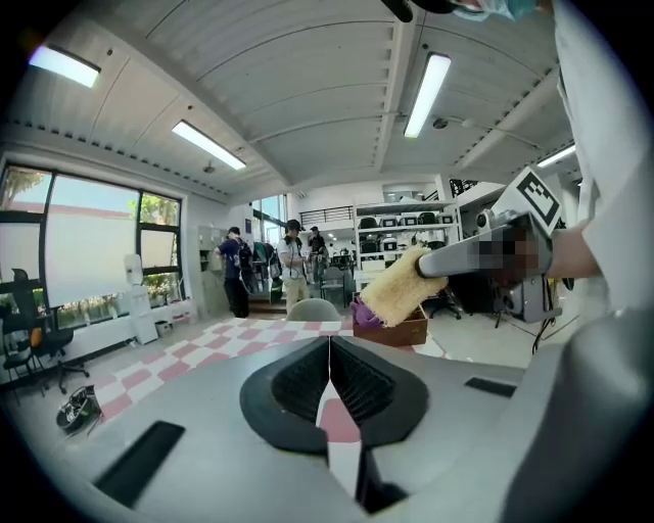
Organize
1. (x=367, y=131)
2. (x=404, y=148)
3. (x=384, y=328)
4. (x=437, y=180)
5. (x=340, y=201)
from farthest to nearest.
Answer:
1. (x=340, y=201)
2. (x=437, y=180)
3. (x=404, y=148)
4. (x=367, y=131)
5. (x=384, y=328)

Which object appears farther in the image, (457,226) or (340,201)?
(340,201)

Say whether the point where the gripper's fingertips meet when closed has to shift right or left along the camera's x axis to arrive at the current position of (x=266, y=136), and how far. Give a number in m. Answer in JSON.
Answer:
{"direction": "left", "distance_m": 0.836}

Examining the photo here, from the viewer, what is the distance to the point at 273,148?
216.0cm

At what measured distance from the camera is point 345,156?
8.584ft

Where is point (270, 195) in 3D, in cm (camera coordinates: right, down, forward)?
(-140.7, -161.4, 346.0)

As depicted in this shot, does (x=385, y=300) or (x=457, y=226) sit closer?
(x=385, y=300)

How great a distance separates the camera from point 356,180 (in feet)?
10.210

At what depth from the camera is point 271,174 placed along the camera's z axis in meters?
2.951

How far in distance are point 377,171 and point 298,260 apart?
2517 mm

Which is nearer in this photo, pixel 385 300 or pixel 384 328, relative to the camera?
pixel 385 300

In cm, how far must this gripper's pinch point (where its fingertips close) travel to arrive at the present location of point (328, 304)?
81.5

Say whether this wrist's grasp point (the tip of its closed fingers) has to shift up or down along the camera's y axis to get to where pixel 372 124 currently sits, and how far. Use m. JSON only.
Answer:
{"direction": "up", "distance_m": 2.071}

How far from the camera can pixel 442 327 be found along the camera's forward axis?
1.682 meters

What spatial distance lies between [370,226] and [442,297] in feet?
5.765

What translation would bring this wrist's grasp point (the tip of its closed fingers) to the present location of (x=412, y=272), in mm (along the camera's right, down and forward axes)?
(79, -42, 37)

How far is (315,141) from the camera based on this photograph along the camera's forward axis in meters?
2.124

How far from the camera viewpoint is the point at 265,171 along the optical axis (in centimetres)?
278.3

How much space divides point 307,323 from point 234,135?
2359mm

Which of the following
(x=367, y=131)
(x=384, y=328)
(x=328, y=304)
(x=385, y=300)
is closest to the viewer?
(x=385, y=300)

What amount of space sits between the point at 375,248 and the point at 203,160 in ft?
11.440

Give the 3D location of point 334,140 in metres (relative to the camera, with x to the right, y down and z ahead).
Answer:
(0.108, -1.983, 2.133)

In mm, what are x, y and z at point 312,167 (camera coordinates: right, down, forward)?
(-330, -1980, 2910)

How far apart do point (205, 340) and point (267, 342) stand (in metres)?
0.226

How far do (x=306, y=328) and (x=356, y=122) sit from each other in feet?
8.472

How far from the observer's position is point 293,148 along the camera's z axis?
2251mm

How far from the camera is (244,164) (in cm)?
194.8
